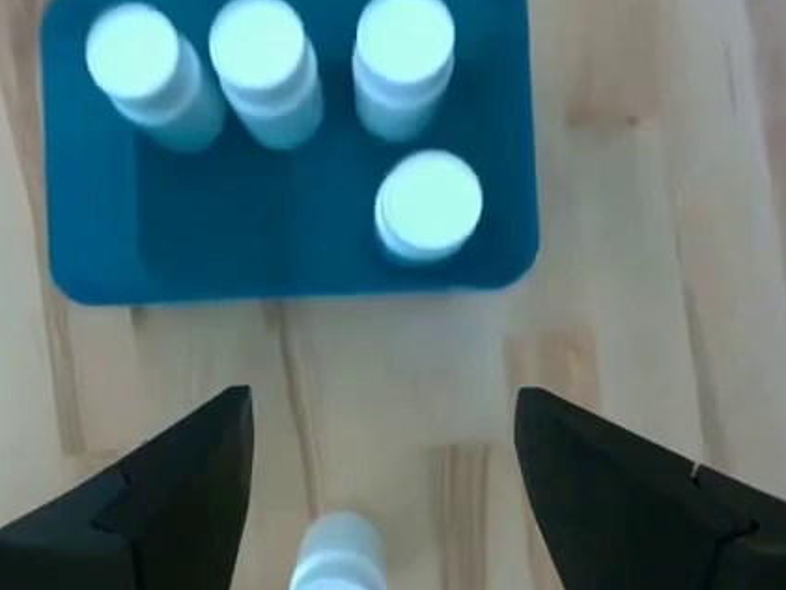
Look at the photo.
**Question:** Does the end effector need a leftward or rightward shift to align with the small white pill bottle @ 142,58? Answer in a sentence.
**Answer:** That's left.

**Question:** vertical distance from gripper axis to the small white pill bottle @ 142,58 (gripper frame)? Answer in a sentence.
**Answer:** Move 7 cm up.

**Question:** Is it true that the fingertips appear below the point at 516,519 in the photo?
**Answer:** No.

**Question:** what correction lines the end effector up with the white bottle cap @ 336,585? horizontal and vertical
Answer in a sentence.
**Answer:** Move 1 cm left and 12 cm down to align with the white bottle cap @ 336,585.

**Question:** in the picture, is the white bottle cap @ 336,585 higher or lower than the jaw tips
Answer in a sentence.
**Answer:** In the picture, the white bottle cap @ 336,585 appears lower than the jaw tips.

